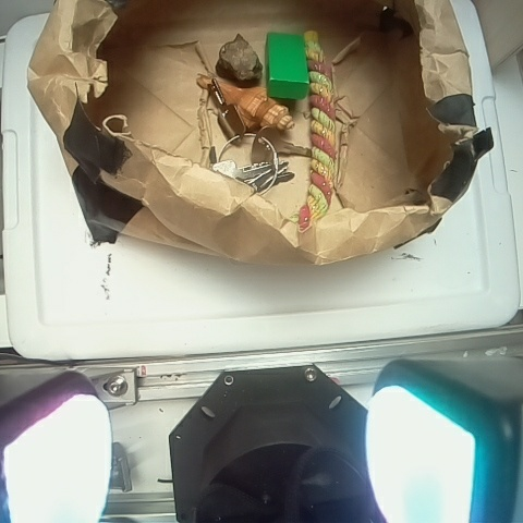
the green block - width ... 3 centimeters
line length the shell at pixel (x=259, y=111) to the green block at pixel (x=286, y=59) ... 4 centimeters
